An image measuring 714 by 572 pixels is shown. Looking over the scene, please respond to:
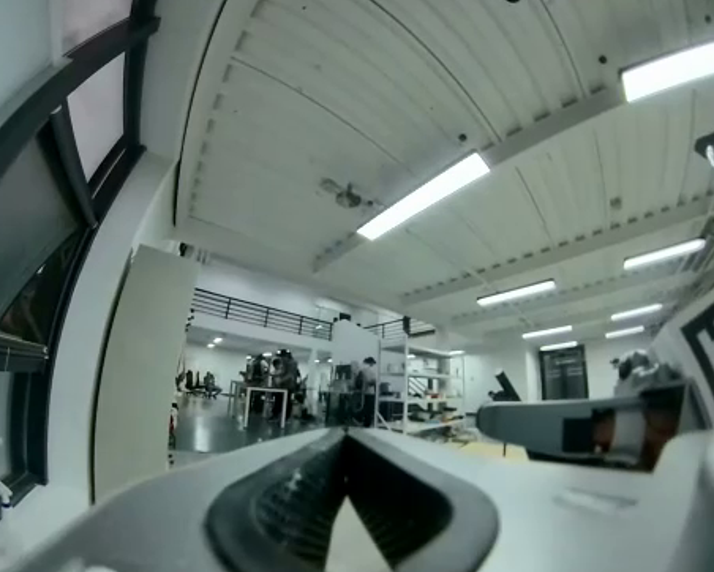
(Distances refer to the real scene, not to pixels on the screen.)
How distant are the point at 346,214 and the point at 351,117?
39.52 inches

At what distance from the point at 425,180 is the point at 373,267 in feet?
6.31

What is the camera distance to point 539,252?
2.67m

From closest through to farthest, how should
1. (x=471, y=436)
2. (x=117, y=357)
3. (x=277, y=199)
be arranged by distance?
(x=117, y=357) → (x=277, y=199) → (x=471, y=436)

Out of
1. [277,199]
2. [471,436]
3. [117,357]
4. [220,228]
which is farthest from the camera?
[471,436]

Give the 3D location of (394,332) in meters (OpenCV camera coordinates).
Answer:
(0.868, 1.067, 5.400)

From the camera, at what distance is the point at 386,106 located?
137.8 centimetres

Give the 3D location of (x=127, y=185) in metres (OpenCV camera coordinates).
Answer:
(-1.418, -0.684, 1.073)

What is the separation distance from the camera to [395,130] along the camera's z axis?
5.036ft

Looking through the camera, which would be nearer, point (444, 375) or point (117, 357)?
point (117, 357)

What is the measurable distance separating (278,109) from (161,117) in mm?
748

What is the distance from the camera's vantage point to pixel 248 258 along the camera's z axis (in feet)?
8.88

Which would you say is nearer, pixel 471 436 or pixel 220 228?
pixel 220 228

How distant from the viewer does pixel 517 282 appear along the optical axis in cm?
339.7

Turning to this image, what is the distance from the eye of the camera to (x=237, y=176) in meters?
1.90

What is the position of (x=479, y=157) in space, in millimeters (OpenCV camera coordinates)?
(733, -777, 1288)

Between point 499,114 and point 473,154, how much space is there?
1.463 feet

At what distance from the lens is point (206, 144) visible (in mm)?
1559

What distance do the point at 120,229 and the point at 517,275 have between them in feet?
13.01

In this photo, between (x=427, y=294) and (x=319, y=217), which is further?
(x=427, y=294)

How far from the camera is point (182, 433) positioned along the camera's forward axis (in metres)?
2.13

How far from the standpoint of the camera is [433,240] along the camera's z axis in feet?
9.02

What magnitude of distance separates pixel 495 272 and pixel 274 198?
2937 mm
